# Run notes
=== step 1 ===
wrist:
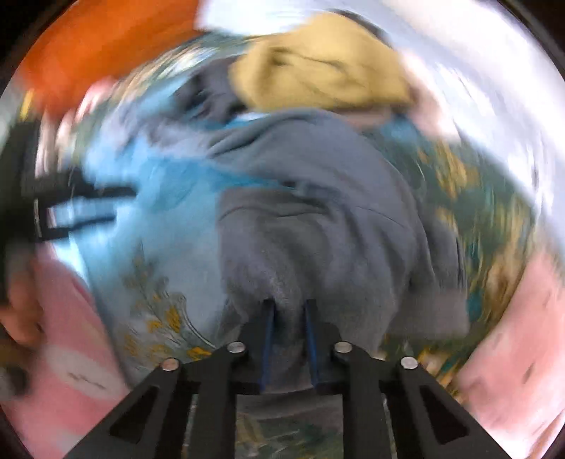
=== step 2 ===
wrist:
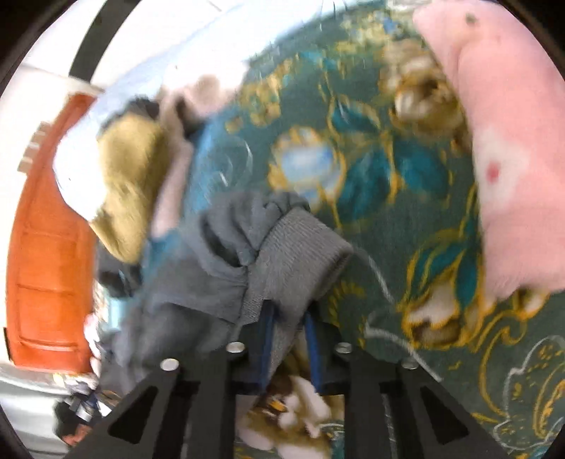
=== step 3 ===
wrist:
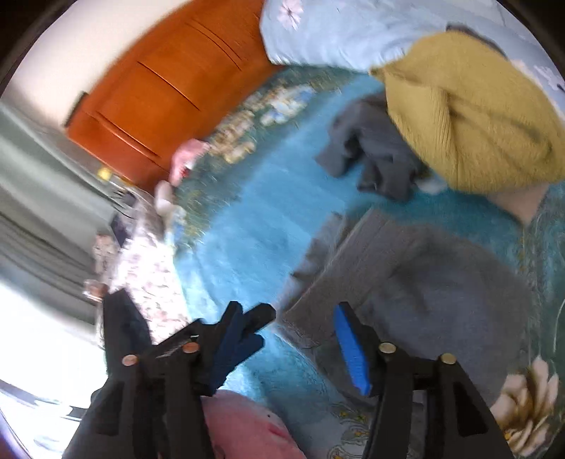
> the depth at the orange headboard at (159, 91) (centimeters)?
58.3
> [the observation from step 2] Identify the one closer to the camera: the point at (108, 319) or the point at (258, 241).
point at (258, 241)
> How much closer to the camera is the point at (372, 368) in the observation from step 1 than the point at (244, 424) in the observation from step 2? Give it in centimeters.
10.0
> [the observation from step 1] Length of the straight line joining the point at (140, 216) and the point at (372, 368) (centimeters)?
33.7
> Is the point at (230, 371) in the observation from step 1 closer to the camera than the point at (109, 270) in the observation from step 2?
Yes
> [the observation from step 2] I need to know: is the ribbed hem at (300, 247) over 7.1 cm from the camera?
Yes
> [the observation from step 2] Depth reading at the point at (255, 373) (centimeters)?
6.7
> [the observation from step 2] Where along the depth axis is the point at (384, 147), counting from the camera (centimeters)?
13.3
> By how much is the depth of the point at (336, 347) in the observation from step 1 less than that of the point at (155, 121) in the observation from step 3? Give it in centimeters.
57.0
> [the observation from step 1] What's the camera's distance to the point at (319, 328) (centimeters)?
9.1
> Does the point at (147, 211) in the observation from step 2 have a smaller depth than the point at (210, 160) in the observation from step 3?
Yes
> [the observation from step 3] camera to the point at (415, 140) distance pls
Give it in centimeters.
20.4
